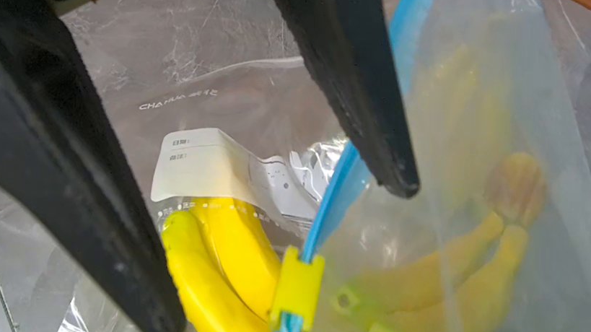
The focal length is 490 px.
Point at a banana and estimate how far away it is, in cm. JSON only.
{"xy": [232, 231], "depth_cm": 32.6}
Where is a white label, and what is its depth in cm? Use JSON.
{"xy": [208, 164], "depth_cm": 36.7}
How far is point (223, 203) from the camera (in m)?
0.34
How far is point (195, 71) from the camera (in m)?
0.56
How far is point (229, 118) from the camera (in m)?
0.51
